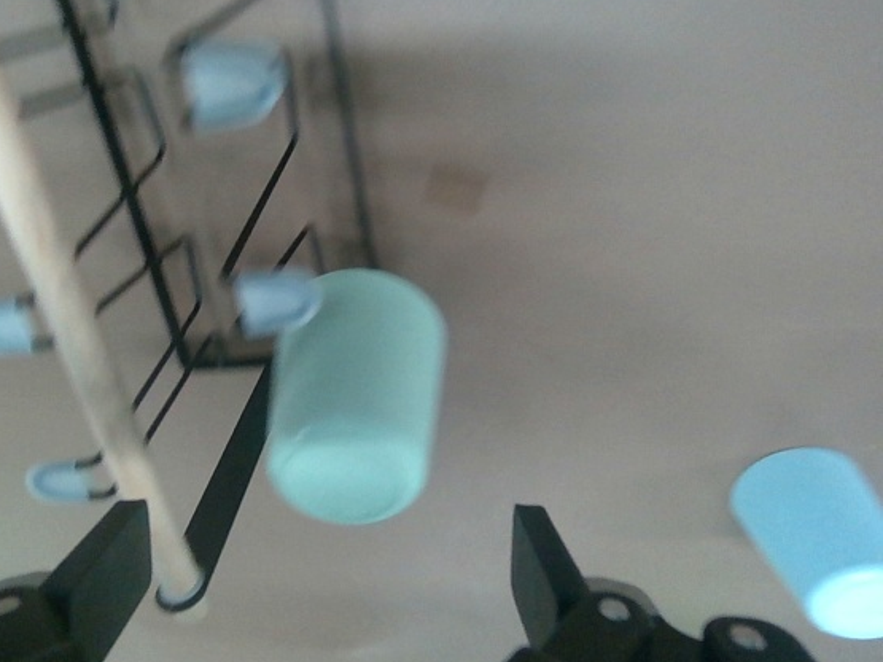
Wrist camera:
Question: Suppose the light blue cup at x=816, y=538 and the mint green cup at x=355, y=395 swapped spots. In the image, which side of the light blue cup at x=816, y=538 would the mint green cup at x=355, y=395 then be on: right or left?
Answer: right

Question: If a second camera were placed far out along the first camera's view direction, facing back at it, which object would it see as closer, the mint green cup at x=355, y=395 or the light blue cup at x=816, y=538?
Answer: the light blue cup

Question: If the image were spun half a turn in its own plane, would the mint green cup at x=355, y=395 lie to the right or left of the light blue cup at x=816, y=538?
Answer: right

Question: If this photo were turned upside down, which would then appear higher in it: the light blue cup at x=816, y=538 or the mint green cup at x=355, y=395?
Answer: the light blue cup

